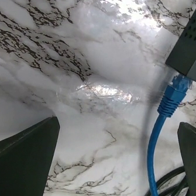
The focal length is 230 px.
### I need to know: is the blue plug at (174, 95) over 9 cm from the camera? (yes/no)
Yes.

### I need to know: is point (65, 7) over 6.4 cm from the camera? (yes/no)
Yes.

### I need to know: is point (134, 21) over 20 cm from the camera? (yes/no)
No.

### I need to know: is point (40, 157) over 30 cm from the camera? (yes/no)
No.

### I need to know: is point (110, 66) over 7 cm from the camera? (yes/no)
Yes.

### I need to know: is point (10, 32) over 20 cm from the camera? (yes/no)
No.

